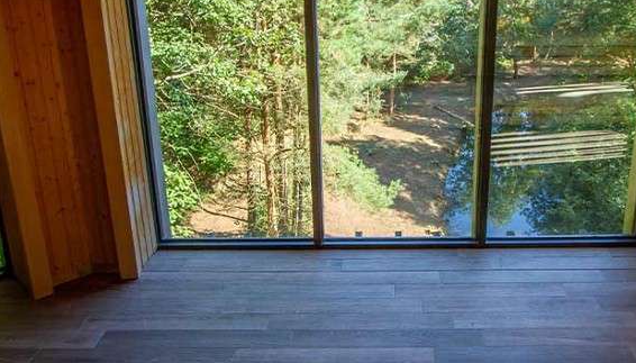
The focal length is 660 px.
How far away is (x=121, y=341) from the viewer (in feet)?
11.0

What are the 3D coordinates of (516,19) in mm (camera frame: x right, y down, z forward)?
(1153, -933, 3742)

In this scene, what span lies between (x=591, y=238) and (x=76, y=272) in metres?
3.15

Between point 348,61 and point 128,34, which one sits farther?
point 348,61

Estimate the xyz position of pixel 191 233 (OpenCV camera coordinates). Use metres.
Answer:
(-0.82, 0.35, 4.51)

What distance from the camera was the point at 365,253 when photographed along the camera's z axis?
164 inches

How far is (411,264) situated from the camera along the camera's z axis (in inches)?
157

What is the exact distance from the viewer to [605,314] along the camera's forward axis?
10.8 feet

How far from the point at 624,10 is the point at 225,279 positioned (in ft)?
9.23

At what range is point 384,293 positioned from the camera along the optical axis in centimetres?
366

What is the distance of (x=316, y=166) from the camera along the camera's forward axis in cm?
411

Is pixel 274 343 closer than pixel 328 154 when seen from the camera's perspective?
Yes

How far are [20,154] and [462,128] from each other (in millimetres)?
2489

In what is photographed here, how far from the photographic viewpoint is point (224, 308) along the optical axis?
3.60 meters

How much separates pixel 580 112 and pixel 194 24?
3.23 m

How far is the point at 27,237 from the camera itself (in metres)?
3.75

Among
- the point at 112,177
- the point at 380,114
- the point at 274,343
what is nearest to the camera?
the point at 274,343

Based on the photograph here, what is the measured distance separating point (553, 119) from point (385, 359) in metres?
1.85

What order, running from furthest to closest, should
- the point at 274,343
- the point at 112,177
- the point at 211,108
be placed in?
the point at 211,108 > the point at 112,177 > the point at 274,343

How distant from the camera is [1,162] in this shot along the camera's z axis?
3729 mm

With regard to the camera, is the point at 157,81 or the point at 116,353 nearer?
the point at 116,353

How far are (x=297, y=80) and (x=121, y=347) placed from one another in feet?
7.54

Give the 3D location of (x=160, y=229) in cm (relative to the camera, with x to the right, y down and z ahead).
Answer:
(-98, 31, 435)
